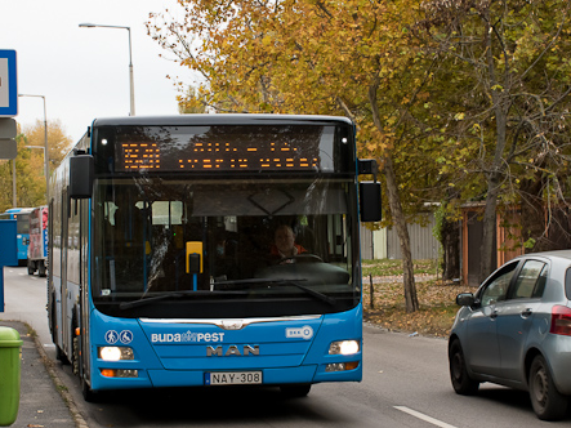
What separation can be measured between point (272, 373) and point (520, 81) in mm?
13055

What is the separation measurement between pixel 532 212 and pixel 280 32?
7781 millimetres

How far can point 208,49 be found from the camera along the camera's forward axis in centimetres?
2925

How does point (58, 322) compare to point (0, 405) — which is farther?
point (58, 322)

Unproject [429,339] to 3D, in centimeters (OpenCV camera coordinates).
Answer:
(270, 235, 2108)

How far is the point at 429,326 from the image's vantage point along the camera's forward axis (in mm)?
23070

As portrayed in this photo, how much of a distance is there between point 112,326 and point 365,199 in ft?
8.96

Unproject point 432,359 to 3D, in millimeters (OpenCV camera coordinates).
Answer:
(2266, 2237, 17399)

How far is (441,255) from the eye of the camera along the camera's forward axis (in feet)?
130

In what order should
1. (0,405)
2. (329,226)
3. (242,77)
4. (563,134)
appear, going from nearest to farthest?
(0,405) → (329,226) → (563,134) → (242,77)

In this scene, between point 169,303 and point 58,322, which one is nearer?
point 169,303

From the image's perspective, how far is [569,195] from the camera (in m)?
25.2

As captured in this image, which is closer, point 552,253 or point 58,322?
point 552,253

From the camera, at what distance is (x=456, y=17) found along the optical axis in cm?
2246

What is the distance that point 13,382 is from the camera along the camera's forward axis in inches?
364

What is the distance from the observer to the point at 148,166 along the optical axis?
35.3ft

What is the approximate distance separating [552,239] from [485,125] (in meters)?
7.56

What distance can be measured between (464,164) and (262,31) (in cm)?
617

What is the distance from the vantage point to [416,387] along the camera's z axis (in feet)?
45.6

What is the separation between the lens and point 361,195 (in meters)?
11.1

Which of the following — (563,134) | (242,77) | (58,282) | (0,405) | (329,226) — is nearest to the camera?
(0,405)

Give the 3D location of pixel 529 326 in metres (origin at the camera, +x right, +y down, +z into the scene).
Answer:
(2.40, 1.11, 11.11)

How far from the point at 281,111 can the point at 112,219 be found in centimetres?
1999
